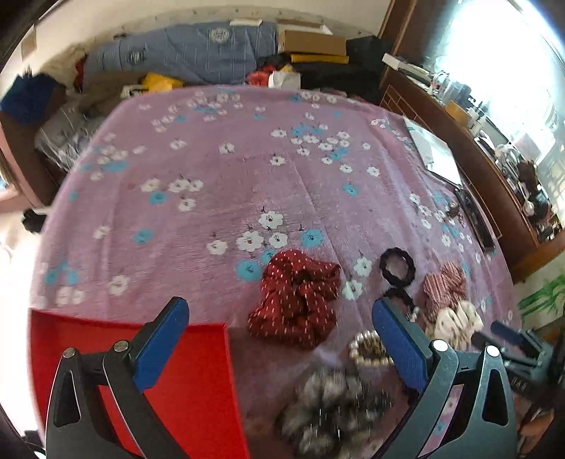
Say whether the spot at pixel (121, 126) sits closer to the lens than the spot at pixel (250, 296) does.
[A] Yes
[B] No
B
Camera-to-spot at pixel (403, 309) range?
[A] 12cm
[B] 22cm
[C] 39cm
B
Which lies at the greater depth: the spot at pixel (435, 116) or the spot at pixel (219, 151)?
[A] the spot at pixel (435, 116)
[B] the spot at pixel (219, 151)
A
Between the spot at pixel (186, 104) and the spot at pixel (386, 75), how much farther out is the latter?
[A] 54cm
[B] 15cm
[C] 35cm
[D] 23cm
A
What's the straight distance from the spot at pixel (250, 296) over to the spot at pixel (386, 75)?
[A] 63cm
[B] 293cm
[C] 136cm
C
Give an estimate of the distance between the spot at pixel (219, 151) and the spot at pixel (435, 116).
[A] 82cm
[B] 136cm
A
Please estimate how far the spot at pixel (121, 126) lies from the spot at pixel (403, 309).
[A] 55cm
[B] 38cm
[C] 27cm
A
